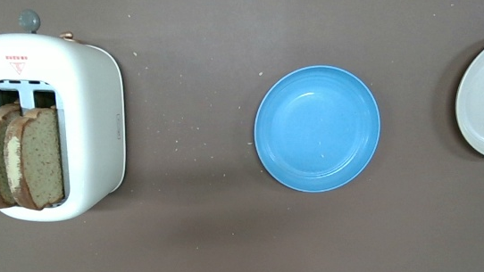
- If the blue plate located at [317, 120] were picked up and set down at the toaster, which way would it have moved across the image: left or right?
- left
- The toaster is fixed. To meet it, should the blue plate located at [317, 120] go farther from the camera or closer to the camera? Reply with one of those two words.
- closer
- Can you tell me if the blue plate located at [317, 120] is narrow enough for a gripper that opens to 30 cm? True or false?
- true
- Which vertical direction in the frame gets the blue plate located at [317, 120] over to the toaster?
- up
